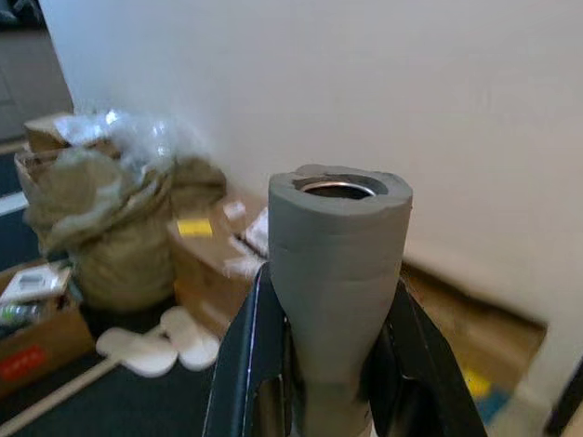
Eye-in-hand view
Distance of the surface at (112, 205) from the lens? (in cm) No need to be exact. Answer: 106 centimetres
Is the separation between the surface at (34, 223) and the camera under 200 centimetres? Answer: Yes
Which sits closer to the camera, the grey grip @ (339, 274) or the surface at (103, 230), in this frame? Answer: The grey grip @ (339, 274)
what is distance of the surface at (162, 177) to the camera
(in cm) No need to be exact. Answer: 111 centimetres
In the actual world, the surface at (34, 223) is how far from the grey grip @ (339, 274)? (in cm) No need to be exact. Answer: 126 centimetres
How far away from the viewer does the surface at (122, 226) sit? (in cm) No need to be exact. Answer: 106 centimetres
